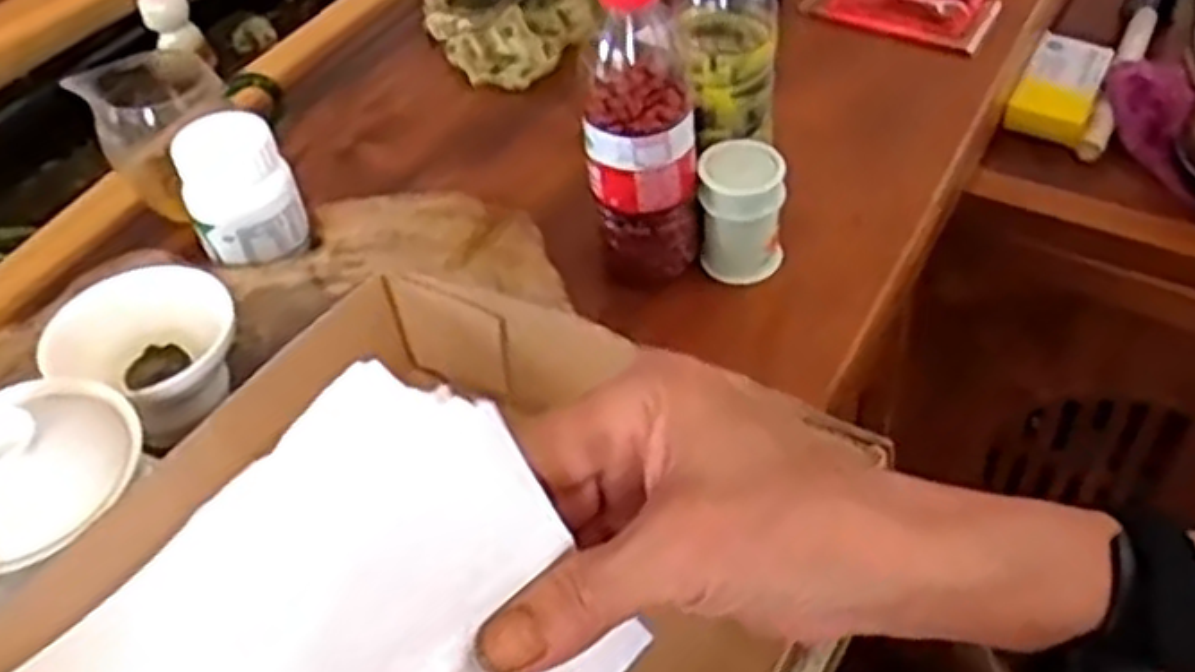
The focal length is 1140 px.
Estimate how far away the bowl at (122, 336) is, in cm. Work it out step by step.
Edge pixels: (36, 349), (230, 349)
Physical size: about 9.4 cm
Apparent size = 230 - 36 = 194 px
Depth = focal length * physical size / apparent size = 1140 * 9.4 / 194 = 55.2 cm
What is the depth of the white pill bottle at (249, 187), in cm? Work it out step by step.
Edge pixels: (211, 113), (266, 263)
Physical size: about 9.2 cm
Apparent size = sqrt((266 - 211)^2 + (263 - 113)^2) = 160 px
Depth = focal length * physical size / apparent size = 1140 * 9.2 / 160 = 65.5 cm
